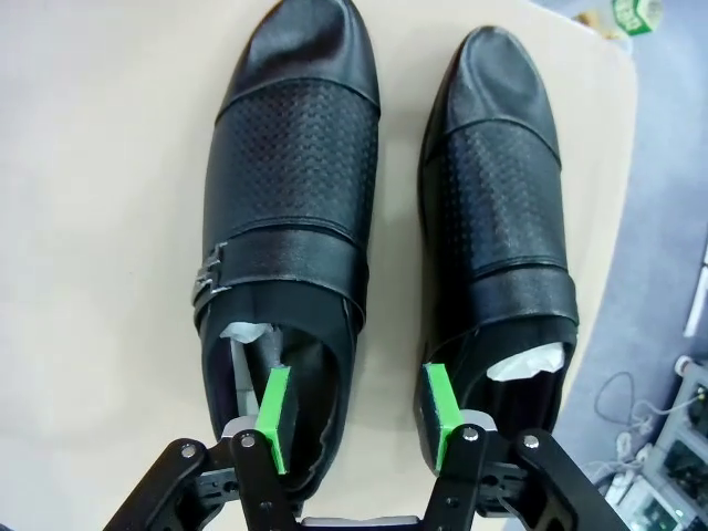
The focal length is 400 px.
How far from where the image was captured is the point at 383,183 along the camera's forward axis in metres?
0.229

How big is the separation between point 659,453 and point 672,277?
0.844 meters

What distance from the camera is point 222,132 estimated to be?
179 mm

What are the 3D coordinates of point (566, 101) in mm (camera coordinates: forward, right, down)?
(224, 142, -115)

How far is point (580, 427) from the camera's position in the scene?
139.9cm

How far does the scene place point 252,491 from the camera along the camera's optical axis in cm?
8.1

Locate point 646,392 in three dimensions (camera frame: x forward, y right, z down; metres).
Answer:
(1.395, 1.305, 0.530)

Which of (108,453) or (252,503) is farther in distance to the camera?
(108,453)

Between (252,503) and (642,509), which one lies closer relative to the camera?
(252,503)

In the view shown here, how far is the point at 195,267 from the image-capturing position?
231mm

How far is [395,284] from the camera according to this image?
0.244 meters

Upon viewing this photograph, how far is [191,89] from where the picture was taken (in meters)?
0.204

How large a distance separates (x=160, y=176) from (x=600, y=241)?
296 mm

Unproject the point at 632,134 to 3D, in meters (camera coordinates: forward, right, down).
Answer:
(0.233, 0.206, -0.103)

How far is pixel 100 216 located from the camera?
217 millimetres

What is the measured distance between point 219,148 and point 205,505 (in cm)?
15.3

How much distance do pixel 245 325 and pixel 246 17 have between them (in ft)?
0.591

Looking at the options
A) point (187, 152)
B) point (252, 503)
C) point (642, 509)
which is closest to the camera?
point (252, 503)

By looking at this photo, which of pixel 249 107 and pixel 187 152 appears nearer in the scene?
pixel 249 107

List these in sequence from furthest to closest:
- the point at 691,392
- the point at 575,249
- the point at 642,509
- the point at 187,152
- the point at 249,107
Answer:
the point at 642,509 → the point at 691,392 → the point at 575,249 → the point at 187,152 → the point at 249,107

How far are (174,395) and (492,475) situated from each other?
22.9cm

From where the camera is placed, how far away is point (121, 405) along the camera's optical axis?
0.820ft

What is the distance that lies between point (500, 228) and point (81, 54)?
0.896 ft
